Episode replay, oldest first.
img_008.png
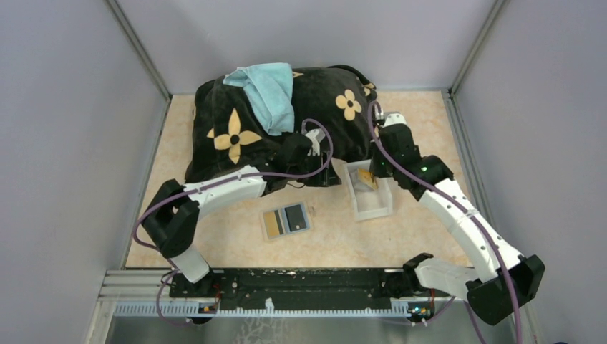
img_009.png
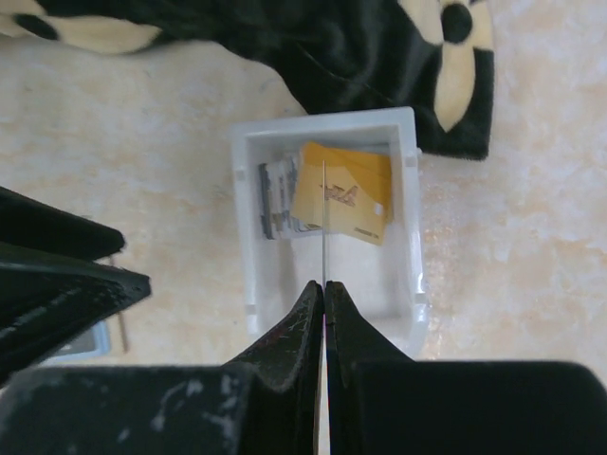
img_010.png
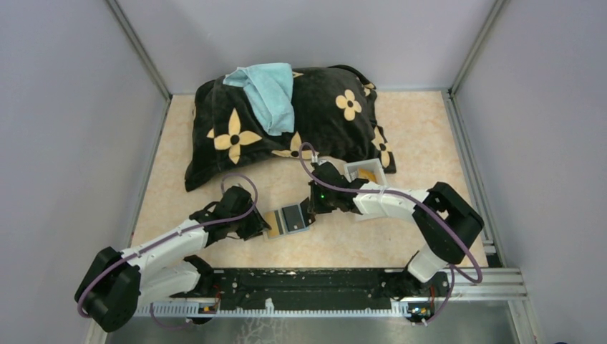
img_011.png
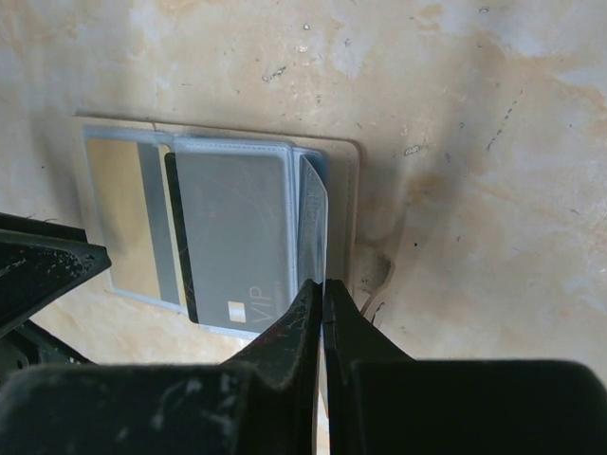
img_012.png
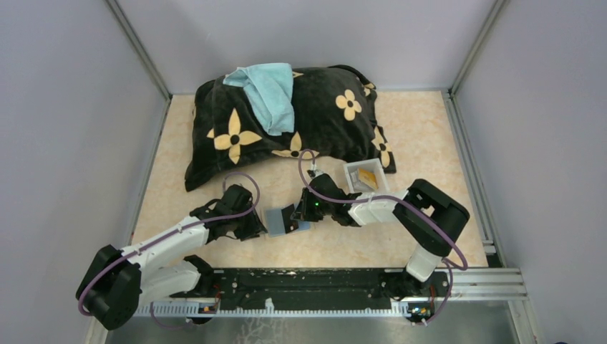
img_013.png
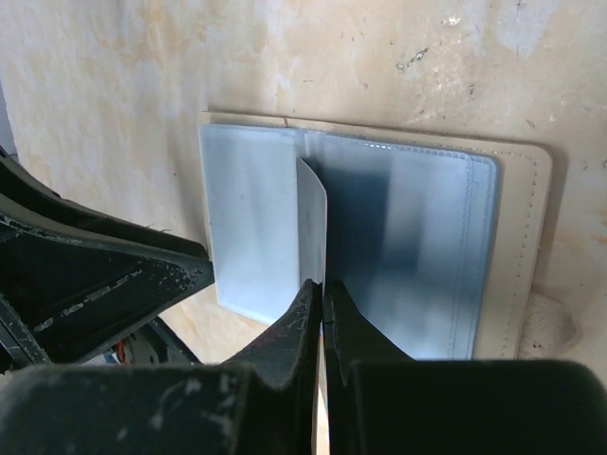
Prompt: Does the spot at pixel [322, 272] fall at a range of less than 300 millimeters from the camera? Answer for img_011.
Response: Yep.

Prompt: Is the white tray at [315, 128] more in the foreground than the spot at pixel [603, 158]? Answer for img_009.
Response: Yep.

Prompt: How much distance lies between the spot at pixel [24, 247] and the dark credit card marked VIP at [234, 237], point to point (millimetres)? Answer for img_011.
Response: 97

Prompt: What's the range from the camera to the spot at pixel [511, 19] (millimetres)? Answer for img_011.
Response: 120

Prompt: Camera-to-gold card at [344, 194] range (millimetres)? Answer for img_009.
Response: 295

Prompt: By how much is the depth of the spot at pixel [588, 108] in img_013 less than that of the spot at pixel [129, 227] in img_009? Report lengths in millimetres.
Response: 275

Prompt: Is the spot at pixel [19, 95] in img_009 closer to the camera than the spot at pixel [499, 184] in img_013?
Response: Nope.

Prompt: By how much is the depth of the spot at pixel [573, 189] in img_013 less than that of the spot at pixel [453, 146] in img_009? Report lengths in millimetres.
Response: 219

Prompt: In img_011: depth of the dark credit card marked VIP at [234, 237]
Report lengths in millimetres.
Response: 189

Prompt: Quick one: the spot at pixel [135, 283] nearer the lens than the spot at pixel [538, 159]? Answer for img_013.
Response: Nope.

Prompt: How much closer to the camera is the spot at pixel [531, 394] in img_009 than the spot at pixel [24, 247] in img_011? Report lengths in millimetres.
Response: 167

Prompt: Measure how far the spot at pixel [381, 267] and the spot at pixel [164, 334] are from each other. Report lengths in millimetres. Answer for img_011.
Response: 150

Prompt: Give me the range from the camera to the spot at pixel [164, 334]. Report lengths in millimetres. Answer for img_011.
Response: 252

